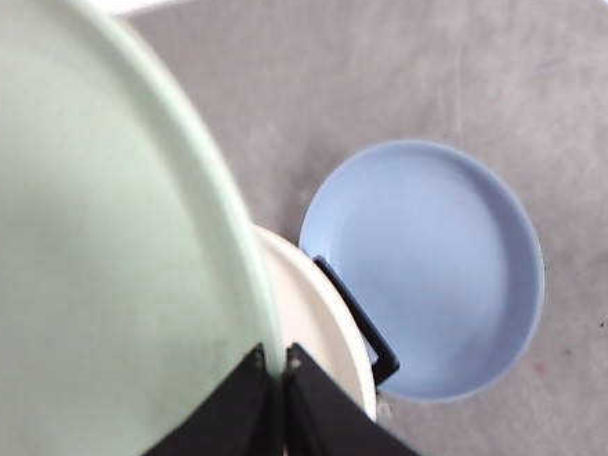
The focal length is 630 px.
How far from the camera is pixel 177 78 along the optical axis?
66.5 cm

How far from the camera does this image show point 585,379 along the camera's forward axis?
1.945 ft

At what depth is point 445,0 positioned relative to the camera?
825 mm

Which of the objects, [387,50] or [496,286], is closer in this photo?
[496,286]

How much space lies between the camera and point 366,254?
20.05 inches

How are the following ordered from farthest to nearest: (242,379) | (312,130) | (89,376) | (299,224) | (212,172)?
(312,130) → (299,224) → (89,376) → (212,172) → (242,379)

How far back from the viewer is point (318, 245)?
51.0 cm

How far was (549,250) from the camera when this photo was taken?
66.0 centimetres

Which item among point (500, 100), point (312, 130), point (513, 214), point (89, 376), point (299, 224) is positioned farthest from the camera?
point (500, 100)

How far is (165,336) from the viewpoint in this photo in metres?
0.15

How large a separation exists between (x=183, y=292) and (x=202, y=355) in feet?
0.05

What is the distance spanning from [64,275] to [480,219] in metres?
0.36

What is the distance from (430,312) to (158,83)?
15.35 inches

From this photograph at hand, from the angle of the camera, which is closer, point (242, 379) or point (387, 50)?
point (242, 379)

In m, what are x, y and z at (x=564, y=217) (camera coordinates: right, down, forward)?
(0.278, -0.011, 0.686)

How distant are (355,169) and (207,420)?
0.41m

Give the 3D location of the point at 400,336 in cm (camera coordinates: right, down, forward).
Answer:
(7.6, 8.7, 50.3)

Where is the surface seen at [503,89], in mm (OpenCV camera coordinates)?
(238, -166, 766)

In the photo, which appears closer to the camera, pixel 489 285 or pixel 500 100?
pixel 489 285

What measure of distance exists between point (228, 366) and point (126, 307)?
0.095ft

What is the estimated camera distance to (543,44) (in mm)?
822

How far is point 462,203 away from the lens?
18.62 inches

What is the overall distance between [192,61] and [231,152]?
0.409 ft
